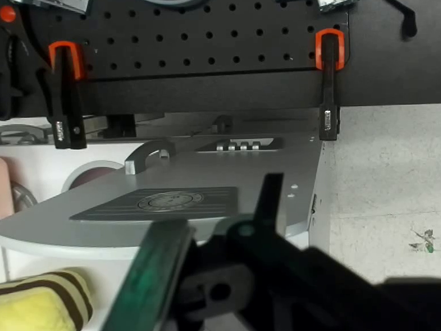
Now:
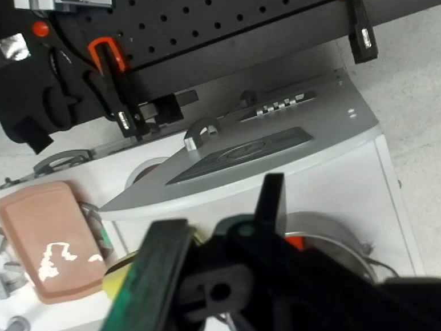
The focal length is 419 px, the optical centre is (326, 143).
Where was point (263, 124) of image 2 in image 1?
[215, 166]
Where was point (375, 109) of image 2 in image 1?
[347, 166]
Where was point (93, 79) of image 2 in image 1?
[46, 78]
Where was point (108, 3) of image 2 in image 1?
[82, 9]
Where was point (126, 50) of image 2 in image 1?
[88, 60]
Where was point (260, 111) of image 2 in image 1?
[220, 147]
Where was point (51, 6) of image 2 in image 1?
out of view
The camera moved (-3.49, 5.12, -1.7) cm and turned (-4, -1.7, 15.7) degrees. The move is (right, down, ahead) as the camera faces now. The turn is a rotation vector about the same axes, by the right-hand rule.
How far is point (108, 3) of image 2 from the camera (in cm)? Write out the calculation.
Match in image 1: (82, 9)
Lens distortion: small
Corrected for the turn = (82, 9) rotated by (4, 1.7, -15.7) degrees = (63, 49)
Disparity in y = 49 - 3 = 46 px
Pixels from centre = 49 - 143 = -94 px
Depth = (focal length · move down - pixels from centre · move ahead) / disparity = (419 · 5.12 - (-94) · (-1.7)) / 46 = (2145.28 - 159.8) / 46 = 1985.48 / 46 = 43.2 cm
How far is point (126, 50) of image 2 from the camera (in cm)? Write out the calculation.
Match in image 1: (88, 60)
Lens distortion: small
Corrected for the turn = (88, 60) rotated by (4, 1.7, -15.7) degrees = (84, 97)
Disparity in y = 97 - 50 = 47 px
Pixels from centre = 97 - 143 = -46 px
Depth = (focal length · move down - pixels from centre · move ahead) / disparity = (419 · 5.12 - (-46) · (-1.7)) / 47 = (2145.28 - 78.2) / 47 = 2067.08 / 47 = 44.0 cm
